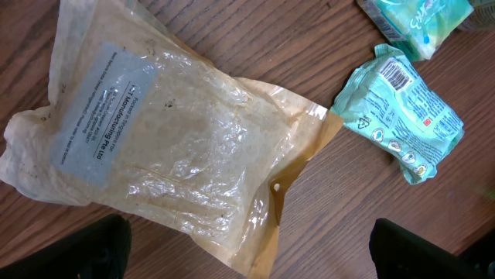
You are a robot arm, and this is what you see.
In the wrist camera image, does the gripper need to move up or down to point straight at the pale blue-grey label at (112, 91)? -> Up.
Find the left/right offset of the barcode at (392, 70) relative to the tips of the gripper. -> Right by 4.6 inches.
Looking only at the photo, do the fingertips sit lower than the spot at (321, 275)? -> No.
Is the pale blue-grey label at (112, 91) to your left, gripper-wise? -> Yes.
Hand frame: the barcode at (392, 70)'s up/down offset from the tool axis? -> Up by 1.3 inches.
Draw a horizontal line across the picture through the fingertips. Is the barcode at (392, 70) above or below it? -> Above.
